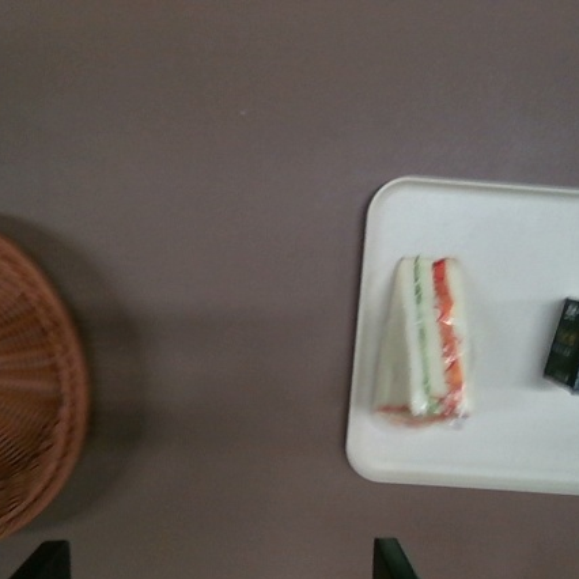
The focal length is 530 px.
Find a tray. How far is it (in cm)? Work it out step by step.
Location: (532, 245)
Opposite edges: (535, 491), (555, 188)
Apparent size = √((555 - 535)² + (491 - 188)²) = 304 px
Actual size ≈ 27.2 cm
Distance = focal length × actual size / apparent size = 530 × 27.2 / 304 = 47.4 cm
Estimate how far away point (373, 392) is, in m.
0.473
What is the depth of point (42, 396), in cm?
46.1
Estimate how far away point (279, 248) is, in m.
0.455
